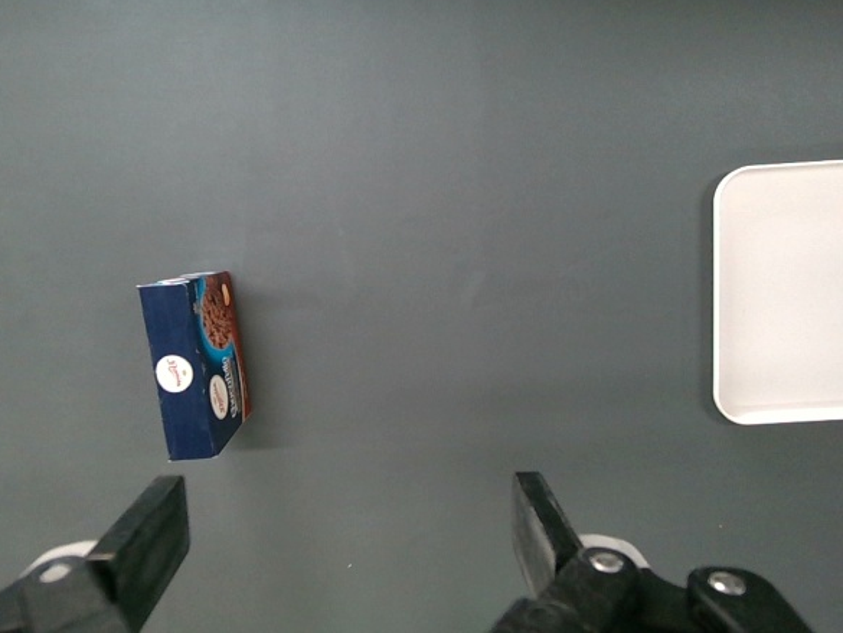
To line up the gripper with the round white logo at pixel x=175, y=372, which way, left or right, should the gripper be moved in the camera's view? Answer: left
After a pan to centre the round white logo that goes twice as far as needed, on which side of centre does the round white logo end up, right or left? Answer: right
